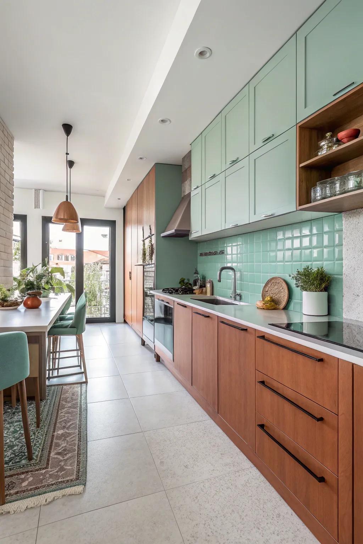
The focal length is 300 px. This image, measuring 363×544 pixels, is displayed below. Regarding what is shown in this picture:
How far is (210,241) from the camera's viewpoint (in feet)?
12.5

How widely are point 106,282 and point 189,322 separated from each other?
4460 millimetres

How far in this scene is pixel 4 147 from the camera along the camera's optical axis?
12.0 feet

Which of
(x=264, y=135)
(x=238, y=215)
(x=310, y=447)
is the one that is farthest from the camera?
(x=238, y=215)

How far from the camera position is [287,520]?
1.42 meters

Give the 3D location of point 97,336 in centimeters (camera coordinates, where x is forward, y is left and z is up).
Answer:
(536, 148, -114)

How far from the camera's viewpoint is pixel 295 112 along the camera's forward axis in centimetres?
185

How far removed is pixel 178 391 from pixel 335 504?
1906 millimetres

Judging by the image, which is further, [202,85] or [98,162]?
[98,162]

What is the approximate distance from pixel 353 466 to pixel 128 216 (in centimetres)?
586

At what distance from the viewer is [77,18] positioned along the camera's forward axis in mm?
2100

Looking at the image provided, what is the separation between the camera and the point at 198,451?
1.97 m

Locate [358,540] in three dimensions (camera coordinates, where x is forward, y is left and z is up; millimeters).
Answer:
(1071, -625, -947)

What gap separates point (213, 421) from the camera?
2369 mm

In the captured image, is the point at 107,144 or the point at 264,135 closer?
the point at 264,135

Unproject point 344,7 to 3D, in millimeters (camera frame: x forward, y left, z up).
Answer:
(1513, -810, 1318)

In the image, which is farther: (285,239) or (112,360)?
(112,360)

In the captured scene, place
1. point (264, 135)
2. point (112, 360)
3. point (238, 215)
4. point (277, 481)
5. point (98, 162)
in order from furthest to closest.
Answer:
point (98, 162), point (112, 360), point (238, 215), point (264, 135), point (277, 481)

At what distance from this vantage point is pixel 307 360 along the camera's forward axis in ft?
4.30

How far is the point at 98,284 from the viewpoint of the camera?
6805 millimetres

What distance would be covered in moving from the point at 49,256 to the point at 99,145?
309 centimetres

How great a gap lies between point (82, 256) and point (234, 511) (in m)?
5.86

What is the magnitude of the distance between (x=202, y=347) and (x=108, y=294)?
478 centimetres
